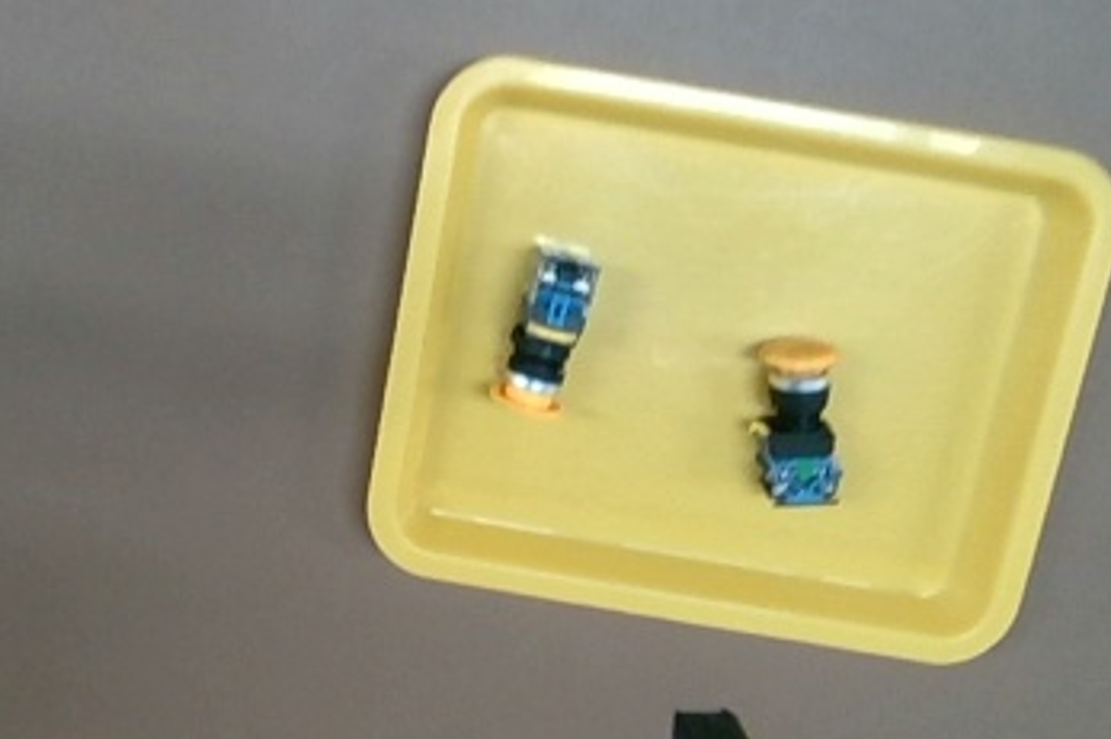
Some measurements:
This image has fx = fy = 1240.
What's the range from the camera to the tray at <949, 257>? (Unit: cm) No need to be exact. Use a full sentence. Measured from the camera, the tray at <949, 257> is 62 cm away.
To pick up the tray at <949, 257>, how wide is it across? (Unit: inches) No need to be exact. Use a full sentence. The tray at <949, 257> has a width of 13 in.
